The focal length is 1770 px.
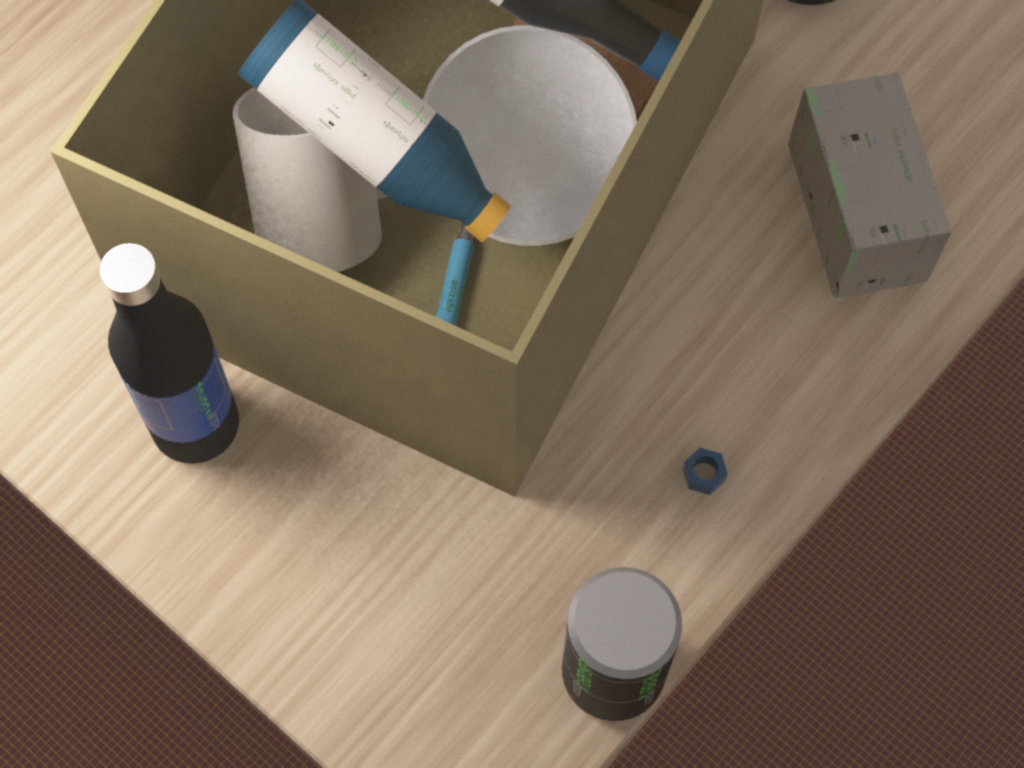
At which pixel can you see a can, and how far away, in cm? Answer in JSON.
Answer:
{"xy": [620, 643], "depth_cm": 101.1}

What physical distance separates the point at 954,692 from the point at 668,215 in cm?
94.7

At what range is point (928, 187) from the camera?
1.18 m

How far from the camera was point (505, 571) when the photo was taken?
115.4 centimetres

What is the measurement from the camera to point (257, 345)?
115.1 centimetres

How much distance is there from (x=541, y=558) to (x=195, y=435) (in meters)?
0.24

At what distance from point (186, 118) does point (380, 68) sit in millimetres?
154

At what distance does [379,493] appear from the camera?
1.18 metres

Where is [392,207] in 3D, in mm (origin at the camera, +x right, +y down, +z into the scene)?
(-85, -125, 1255)

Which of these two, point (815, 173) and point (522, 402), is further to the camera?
point (815, 173)

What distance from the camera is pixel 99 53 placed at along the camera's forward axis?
130.7cm

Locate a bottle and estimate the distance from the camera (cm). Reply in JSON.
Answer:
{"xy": [370, 120], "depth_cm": 107.6}

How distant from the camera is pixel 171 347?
3.409ft

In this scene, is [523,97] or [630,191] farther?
[523,97]

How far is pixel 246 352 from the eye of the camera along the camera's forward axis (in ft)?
3.85

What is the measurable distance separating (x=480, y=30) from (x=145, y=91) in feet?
1.02

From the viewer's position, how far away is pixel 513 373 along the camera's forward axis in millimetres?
985

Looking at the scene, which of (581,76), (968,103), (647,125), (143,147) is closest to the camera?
(647,125)

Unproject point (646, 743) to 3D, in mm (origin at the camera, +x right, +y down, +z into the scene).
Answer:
(149, 398, 1963)
